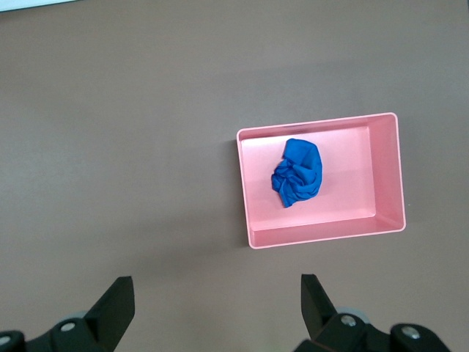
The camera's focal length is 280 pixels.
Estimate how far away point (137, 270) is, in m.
0.669
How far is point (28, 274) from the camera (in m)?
0.667
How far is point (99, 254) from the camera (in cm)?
66.5
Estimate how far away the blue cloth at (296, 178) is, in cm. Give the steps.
Physical span ≈ 15.1 cm
Edge pixels: (285, 206), (312, 143)
Span in the image = √((312 - 285)² + (206 - 143)²) = 69 px
Distance = focal length · physical span / span in the image = 280 · 15.1 / 69 = 61.3 cm
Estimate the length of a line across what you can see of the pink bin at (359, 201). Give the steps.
Physical span ≈ 33.0 cm
Edge pixels: (243, 189), (401, 171)
Span in the image = √((401 - 243)² + (189 - 171)²) = 159 px
